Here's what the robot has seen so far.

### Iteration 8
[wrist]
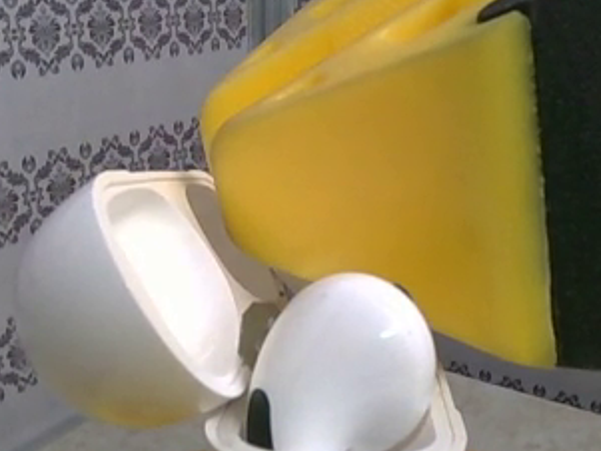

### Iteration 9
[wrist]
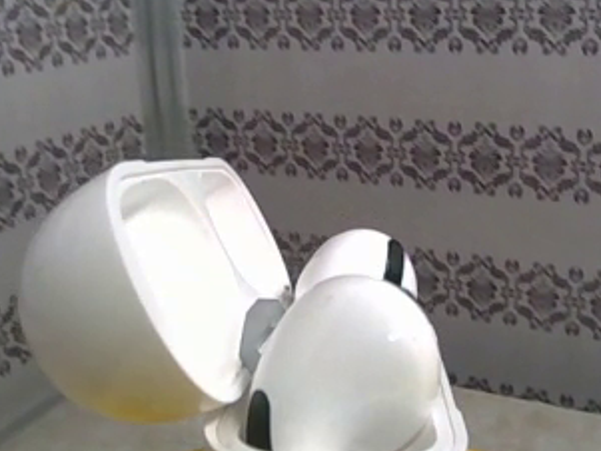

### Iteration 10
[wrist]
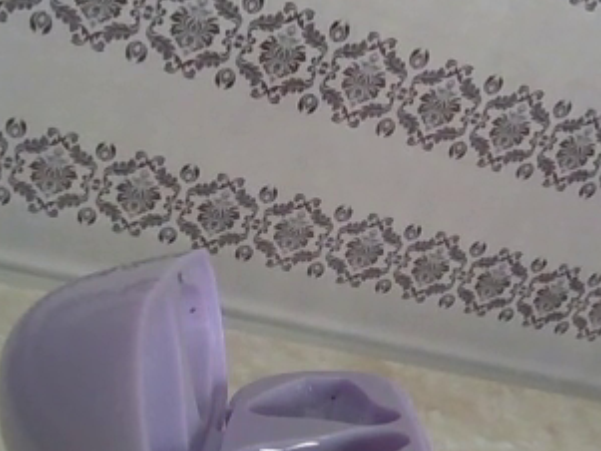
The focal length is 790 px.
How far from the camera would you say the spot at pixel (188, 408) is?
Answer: 3 inches
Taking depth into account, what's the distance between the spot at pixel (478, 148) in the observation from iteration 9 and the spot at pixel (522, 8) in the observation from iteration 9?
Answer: 5 inches
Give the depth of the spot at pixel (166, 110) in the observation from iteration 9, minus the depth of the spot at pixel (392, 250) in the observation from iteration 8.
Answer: 31 inches
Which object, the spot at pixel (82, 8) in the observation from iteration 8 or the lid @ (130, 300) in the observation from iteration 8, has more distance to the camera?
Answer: the spot at pixel (82, 8) in the observation from iteration 8
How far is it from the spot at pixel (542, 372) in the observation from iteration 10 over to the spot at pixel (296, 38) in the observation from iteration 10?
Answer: 16 inches
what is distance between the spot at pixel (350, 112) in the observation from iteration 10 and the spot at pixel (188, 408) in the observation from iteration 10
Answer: 19 inches
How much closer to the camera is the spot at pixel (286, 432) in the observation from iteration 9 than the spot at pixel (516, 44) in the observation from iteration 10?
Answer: 19 inches
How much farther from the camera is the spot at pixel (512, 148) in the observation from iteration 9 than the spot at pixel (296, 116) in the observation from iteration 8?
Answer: 25 inches
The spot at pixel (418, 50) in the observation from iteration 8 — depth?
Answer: 3 inches
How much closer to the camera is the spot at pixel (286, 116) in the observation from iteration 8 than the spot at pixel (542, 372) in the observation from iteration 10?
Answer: 25 inches
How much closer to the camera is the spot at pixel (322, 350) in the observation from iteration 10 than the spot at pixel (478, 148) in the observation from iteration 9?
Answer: 4 inches
